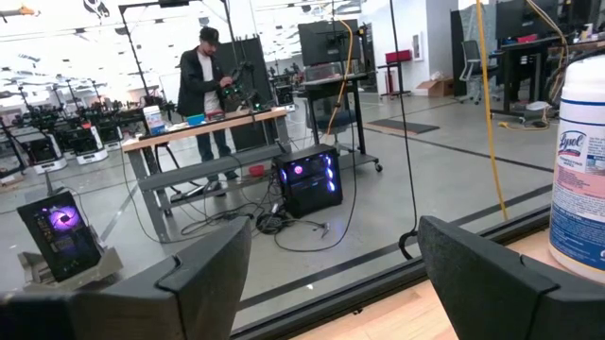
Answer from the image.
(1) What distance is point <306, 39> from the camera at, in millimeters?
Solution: 2290 millimeters
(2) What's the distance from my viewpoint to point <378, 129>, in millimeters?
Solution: 3807 millimeters
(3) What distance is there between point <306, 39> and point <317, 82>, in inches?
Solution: 12.9 inches
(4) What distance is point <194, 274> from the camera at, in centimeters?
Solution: 6.6 centimeters
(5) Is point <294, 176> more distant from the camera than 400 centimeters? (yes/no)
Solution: no
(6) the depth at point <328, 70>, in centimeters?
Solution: 240.5 centimeters
